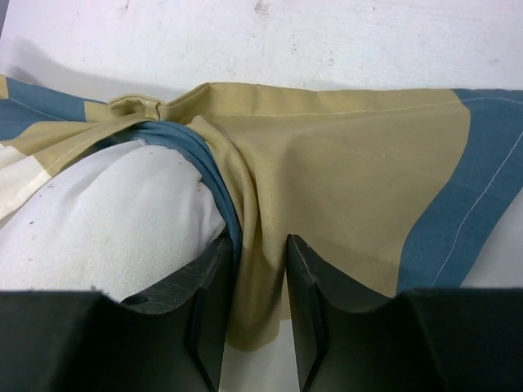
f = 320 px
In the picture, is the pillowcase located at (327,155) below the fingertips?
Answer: no
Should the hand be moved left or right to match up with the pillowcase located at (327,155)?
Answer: right
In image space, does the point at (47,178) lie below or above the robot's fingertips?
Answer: above
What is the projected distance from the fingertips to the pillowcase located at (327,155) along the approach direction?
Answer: 6.3 centimetres
